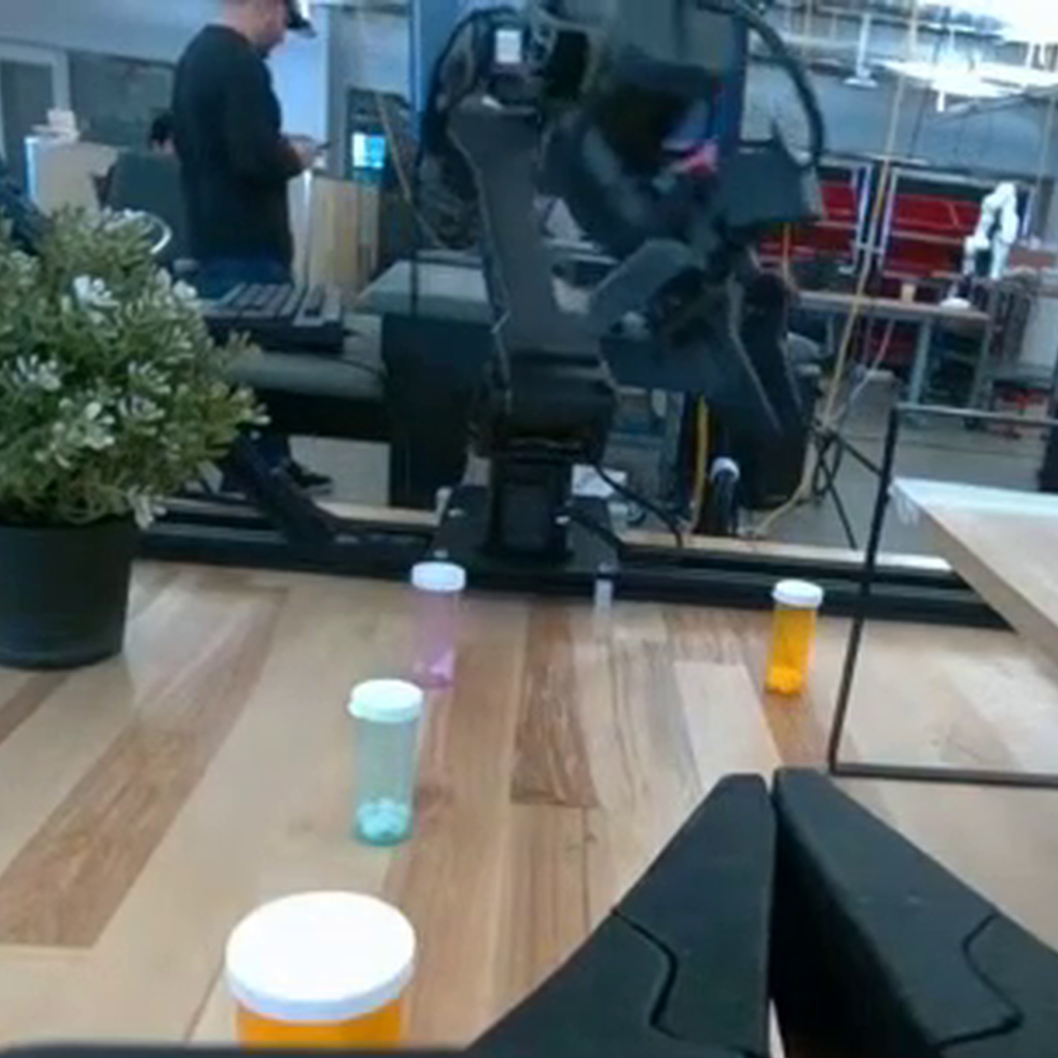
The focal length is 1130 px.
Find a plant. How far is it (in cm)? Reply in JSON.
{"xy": [19, 393], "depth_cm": 47.5}
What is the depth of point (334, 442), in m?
1.138
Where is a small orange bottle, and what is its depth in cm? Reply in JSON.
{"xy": [320, 952], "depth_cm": 27.3}
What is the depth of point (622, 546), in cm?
80.5
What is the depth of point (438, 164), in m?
0.804
